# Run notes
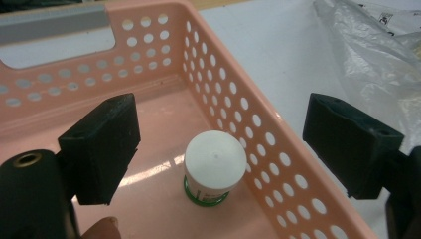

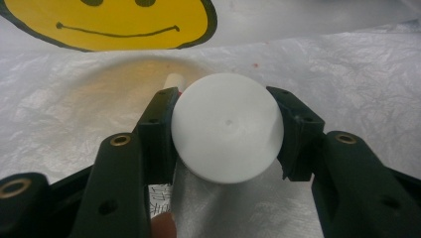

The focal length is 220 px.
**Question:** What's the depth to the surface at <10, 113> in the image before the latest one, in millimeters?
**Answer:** 180

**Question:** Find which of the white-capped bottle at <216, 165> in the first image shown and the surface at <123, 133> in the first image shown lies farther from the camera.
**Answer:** white-capped bottle at <216, 165> in the first image shown

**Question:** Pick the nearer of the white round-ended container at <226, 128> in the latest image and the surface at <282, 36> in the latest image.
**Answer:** white round-ended container at <226, 128> in the latest image

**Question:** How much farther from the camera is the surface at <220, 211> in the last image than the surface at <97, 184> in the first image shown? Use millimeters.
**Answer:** 40

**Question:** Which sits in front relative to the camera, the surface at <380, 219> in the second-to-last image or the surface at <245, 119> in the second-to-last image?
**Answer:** surface at <245, 119> in the second-to-last image

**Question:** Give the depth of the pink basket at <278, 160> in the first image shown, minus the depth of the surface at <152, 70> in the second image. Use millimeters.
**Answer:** -31

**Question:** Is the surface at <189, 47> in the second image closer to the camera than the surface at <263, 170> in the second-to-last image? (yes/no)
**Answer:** No

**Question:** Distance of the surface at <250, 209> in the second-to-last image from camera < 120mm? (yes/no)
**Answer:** No

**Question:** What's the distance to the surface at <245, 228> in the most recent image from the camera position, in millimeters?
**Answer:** 106

